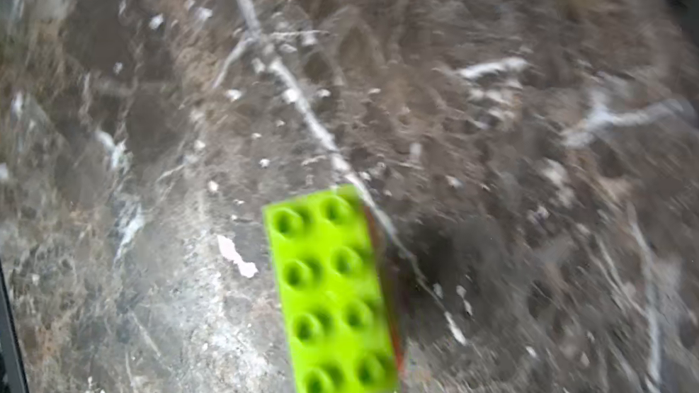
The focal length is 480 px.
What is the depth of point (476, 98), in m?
0.287
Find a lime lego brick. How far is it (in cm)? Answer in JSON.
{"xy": [336, 314], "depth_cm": 15.0}
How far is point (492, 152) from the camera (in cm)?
28.3
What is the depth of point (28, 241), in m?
0.289
